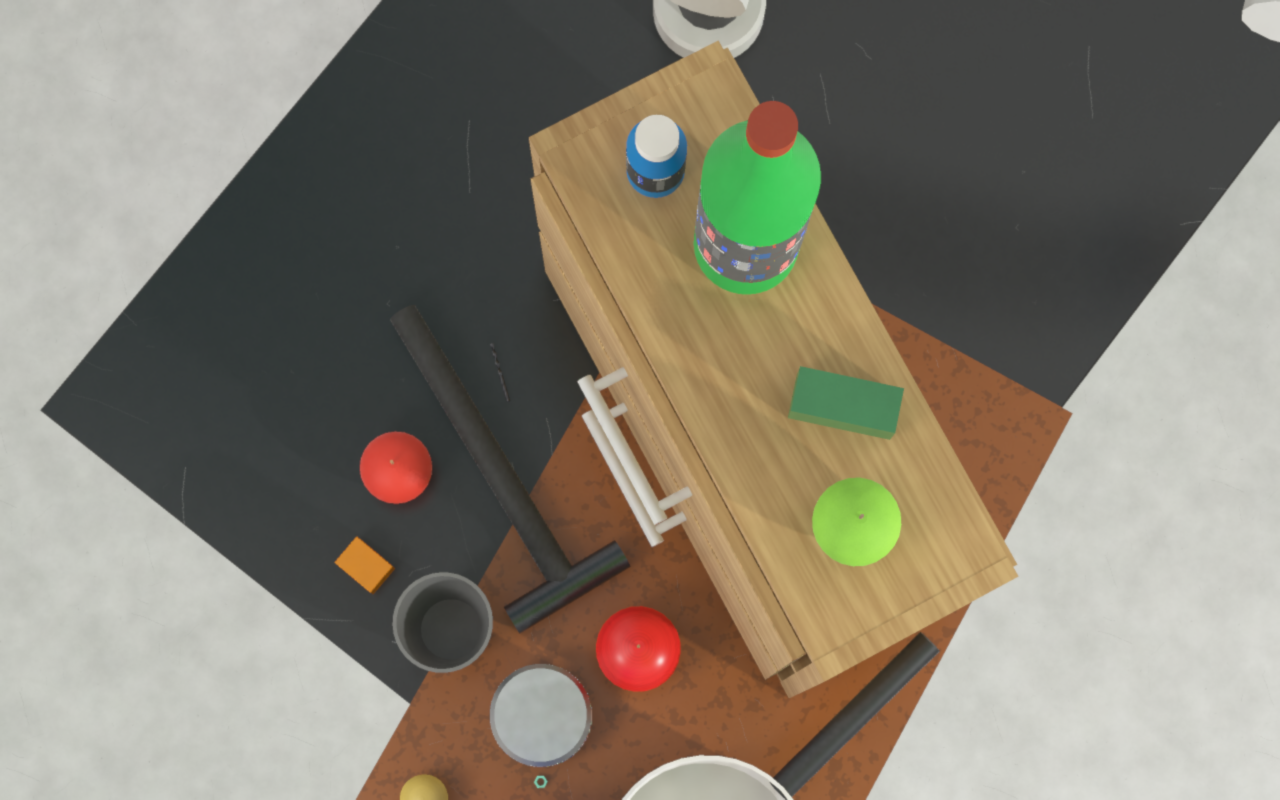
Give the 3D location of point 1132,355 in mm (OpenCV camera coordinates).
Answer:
(631, -57, 2919)

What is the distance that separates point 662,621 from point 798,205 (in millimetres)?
551

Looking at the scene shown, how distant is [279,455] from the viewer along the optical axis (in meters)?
1.97

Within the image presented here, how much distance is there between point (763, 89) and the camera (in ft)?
6.64

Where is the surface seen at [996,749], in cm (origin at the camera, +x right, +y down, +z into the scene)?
(44.4, 43.5, 283.7)

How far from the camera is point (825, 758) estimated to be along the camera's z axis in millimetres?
1828

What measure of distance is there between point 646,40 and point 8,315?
122.4cm

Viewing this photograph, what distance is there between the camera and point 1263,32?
1.56m

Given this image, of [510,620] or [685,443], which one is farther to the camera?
[510,620]

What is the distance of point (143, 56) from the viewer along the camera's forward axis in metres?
2.98

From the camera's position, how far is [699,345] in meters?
1.63

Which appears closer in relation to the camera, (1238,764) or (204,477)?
(204,477)

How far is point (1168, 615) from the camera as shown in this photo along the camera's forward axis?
9.402 ft

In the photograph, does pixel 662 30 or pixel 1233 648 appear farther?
pixel 1233 648

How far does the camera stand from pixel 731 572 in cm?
171.6

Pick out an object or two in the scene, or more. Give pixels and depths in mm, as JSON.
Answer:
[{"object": "block", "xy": [364, 565], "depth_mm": 1930}, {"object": "cup", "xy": [442, 622], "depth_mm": 1939}]

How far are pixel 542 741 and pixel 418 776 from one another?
0.352 ft

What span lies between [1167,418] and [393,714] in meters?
1.05
